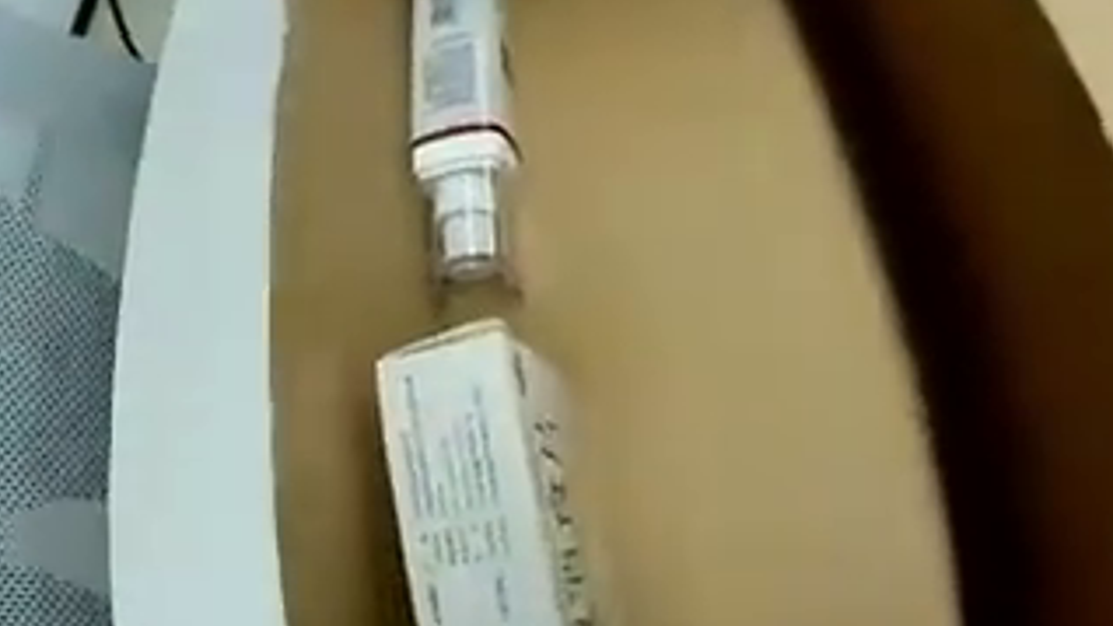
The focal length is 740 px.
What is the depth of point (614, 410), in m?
0.192
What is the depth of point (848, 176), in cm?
19.3
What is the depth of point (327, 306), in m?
0.152
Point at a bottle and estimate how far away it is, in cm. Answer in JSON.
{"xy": [460, 82], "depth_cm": 20.3}
